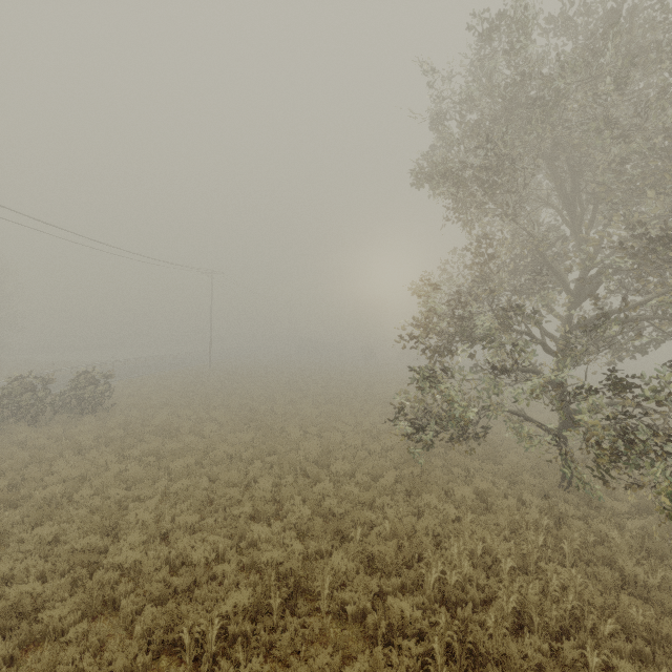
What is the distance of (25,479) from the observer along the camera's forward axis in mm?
11859

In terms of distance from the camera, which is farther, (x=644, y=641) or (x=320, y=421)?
(x=320, y=421)

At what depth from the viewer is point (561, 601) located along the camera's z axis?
6301 mm

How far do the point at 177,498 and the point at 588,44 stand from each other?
1676 centimetres

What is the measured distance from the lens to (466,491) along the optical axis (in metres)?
10.3

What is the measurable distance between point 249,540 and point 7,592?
14.7 feet

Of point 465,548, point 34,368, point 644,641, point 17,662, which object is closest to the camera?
point 17,662

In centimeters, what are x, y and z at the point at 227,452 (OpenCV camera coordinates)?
(-418, 446, 1292)

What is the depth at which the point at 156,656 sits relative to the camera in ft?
18.4

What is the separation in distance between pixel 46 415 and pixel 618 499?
25.9 meters

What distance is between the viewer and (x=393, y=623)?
6.05 metres

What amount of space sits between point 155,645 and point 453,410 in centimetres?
810

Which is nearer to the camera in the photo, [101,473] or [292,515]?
[292,515]

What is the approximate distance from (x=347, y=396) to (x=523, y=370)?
16.1 m

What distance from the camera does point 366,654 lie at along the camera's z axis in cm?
516

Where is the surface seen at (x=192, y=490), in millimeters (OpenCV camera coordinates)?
(-4432, 4789, 10391)

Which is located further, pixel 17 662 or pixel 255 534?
pixel 255 534

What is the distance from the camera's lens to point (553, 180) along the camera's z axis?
1101cm

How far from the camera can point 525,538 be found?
844 cm

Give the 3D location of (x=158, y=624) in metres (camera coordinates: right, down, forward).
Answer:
(-3.11, 5.04, 5.88)

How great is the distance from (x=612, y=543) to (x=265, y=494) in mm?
8960

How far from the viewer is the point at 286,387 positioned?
28.1 metres

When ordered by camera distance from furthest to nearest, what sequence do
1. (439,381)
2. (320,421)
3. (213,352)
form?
(213,352), (320,421), (439,381)
